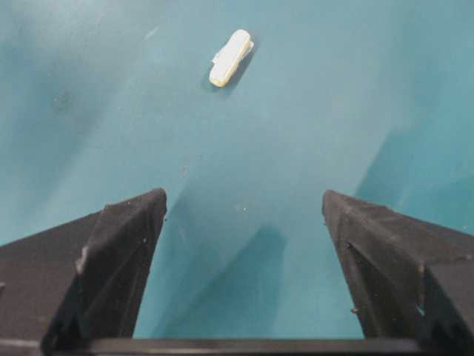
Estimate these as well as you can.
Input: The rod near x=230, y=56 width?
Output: 1.0 centimetres
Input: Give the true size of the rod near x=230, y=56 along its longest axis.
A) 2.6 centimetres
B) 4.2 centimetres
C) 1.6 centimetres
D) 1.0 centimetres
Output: A
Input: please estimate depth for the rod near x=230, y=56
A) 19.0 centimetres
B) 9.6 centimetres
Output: A
